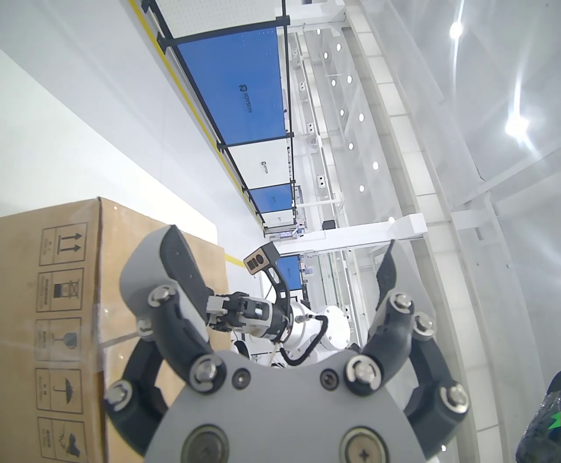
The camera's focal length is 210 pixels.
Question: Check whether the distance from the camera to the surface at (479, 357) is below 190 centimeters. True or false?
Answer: False.

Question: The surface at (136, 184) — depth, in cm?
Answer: 43.5 centimeters.

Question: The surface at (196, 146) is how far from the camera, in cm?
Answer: 234.5 centimeters.

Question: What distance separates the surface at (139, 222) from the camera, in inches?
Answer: 8.5 inches.

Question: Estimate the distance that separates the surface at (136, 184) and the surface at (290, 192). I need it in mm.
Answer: 4492 millimeters.

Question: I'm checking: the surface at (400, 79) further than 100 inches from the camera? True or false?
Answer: True.

